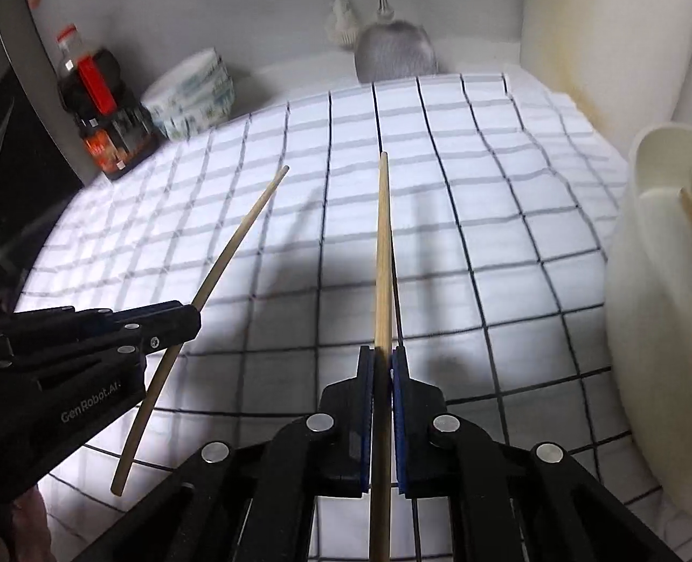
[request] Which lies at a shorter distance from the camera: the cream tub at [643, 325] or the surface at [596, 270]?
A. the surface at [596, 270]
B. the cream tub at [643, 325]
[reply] B.
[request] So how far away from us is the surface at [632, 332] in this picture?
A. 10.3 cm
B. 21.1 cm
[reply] A.
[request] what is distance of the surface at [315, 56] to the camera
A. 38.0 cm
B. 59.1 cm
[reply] A.
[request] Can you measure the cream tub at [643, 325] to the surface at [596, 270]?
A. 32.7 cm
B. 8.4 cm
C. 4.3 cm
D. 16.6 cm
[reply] B.
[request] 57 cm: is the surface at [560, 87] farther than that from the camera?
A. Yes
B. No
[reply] B.
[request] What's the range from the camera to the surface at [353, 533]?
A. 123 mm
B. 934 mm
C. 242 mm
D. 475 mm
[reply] A.
